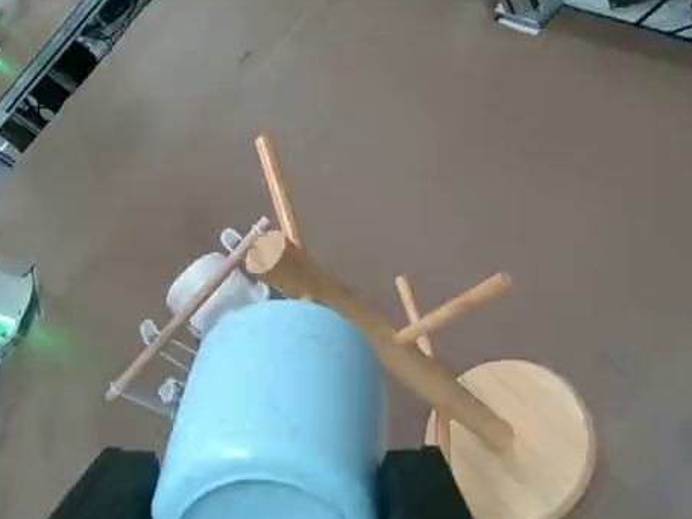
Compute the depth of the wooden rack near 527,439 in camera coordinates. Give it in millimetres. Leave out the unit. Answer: 504
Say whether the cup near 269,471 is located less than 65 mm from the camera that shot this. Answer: No
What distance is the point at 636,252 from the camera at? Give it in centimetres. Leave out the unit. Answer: 54.6
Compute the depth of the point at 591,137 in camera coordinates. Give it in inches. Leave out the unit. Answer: 25.0
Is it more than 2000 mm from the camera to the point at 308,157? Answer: No
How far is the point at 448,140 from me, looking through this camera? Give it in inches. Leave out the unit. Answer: 29.5
